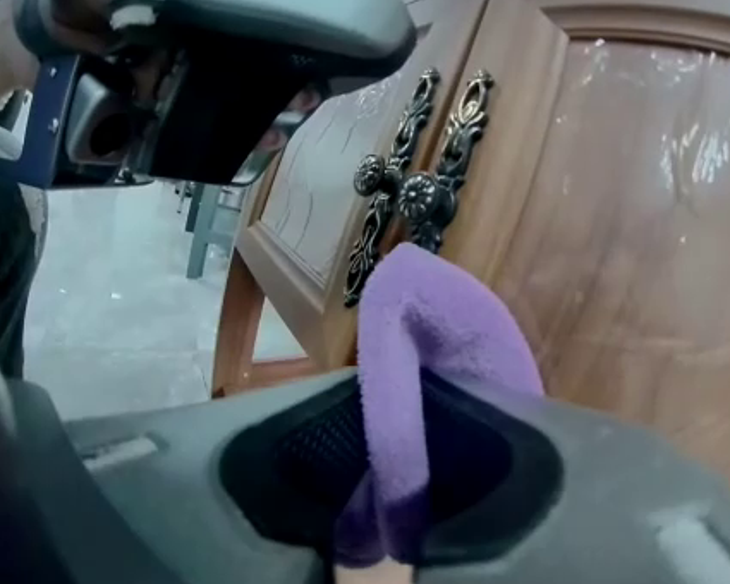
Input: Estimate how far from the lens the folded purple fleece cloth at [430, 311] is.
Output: Roughly 8.6 cm.
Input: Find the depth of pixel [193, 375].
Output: Somewhere near 58.6 cm.
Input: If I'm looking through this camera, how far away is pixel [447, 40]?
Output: About 10.2 cm from the camera.
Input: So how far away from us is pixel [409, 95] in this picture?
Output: It's about 12.3 cm away.
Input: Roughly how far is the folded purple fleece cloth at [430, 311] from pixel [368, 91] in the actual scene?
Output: Around 18.0 cm.
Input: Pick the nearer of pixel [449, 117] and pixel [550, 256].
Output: Pixel [550, 256] is nearer the lens.
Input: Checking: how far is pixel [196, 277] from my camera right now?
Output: Around 100.3 cm.
